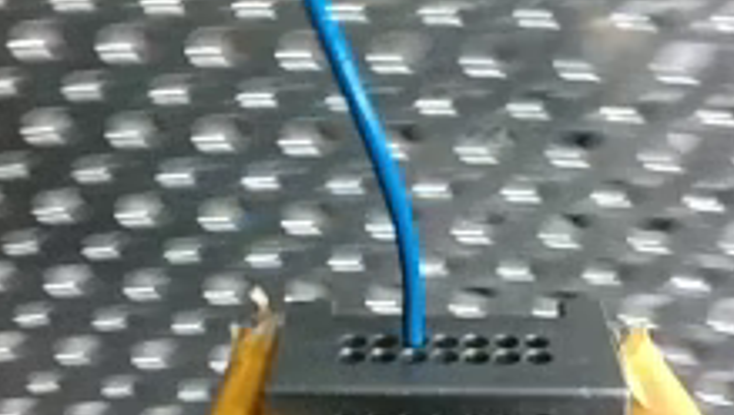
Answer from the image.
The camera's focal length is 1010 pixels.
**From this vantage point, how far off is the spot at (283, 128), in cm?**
About 22.8 cm.

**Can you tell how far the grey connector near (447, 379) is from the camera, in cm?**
About 12.2 cm.

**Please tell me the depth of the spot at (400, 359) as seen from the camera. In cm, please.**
About 12.7 cm.

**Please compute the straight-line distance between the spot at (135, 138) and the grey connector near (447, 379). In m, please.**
About 0.134 m.

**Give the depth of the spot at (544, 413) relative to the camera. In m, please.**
About 0.121 m.

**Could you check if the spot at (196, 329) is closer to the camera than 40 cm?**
Yes.

